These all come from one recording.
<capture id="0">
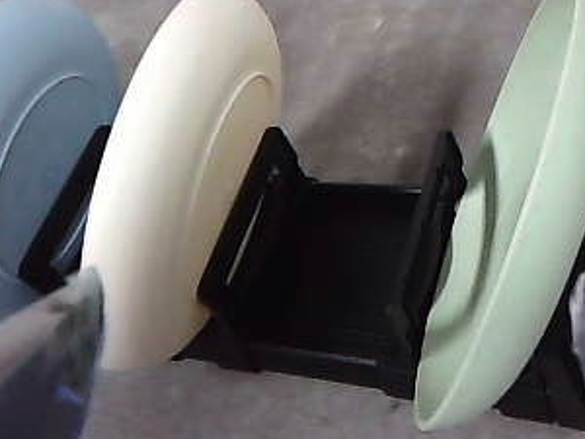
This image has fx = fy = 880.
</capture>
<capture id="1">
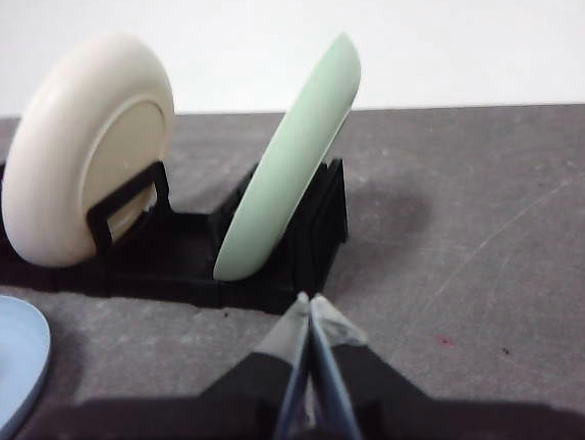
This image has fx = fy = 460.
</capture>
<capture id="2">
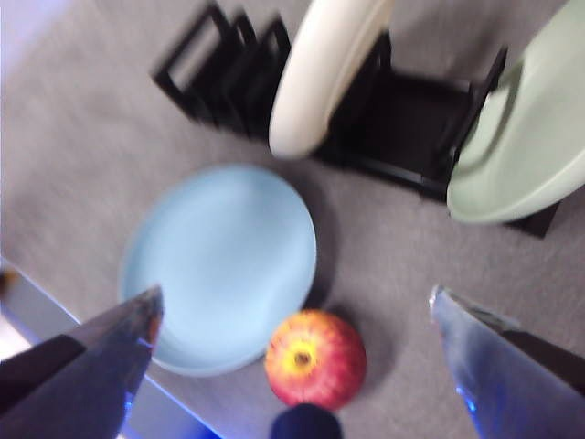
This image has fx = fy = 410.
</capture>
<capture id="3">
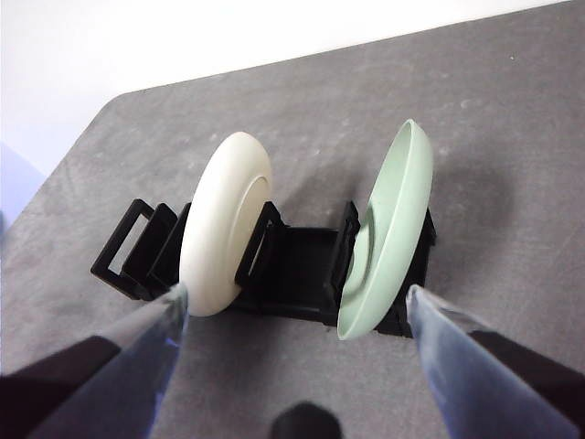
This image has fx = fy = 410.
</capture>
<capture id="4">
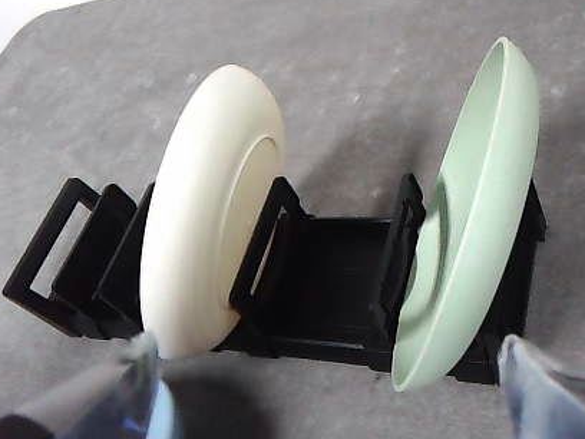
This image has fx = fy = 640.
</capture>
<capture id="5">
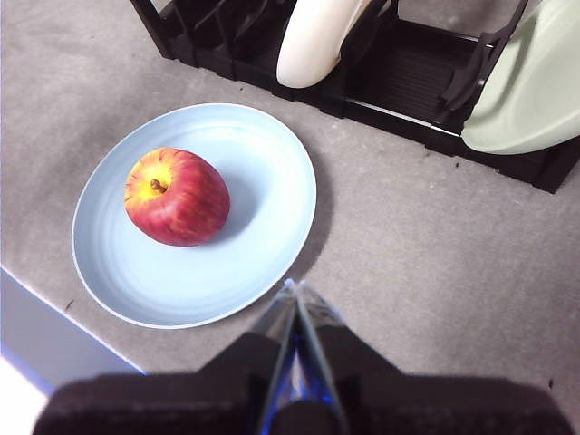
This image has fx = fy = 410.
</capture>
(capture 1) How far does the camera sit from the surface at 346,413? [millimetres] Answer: Roughly 78 mm from the viewpoint.
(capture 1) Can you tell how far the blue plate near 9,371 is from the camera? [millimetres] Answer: 320 mm or so.
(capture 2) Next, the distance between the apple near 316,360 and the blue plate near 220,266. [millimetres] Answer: Best guess: 153 mm.
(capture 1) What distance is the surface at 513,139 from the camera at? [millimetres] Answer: It's about 585 mm away.
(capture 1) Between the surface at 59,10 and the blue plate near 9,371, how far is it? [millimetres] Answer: Roughly 748 mm.
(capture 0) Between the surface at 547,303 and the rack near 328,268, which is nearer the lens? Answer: The surface at 547,303, it seems.
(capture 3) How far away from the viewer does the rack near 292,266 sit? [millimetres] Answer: About 495 mm.
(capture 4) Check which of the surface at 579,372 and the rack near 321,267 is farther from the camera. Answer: The rack near 321,267 sits farther back.
